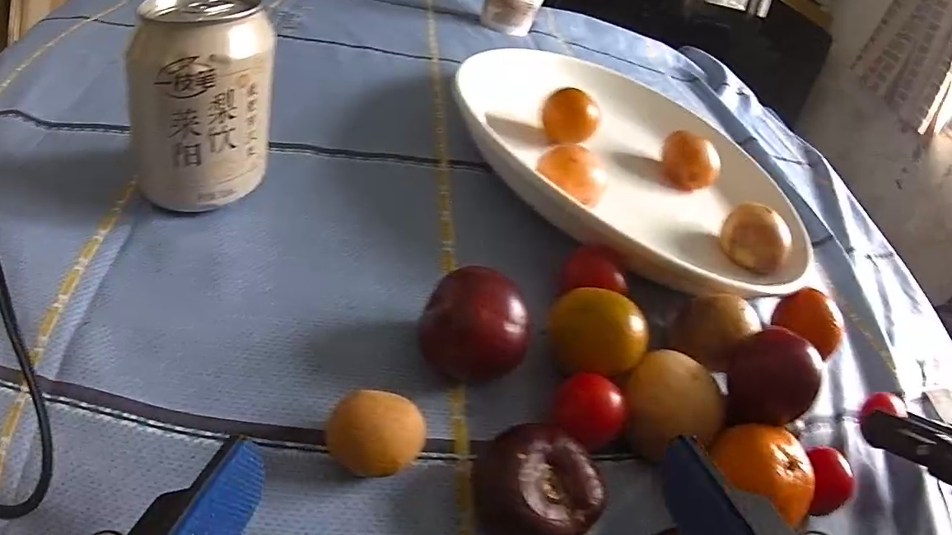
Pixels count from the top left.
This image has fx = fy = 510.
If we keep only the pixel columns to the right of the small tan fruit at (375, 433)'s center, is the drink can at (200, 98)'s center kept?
No.
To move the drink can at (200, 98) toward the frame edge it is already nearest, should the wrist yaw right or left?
Right.
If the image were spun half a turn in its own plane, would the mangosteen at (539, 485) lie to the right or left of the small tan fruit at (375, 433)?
Left.
